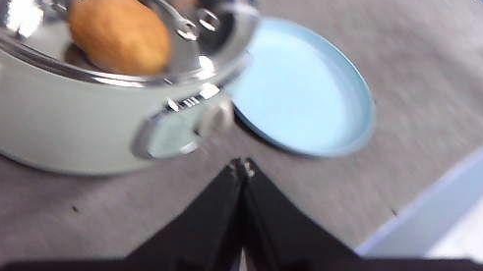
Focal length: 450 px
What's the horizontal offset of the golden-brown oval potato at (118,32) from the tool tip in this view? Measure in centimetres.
Left 9 centimetres.
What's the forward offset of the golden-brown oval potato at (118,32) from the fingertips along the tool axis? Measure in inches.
9 inches.
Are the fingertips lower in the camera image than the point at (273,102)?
Yes.
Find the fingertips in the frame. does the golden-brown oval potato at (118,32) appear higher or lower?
Higher.
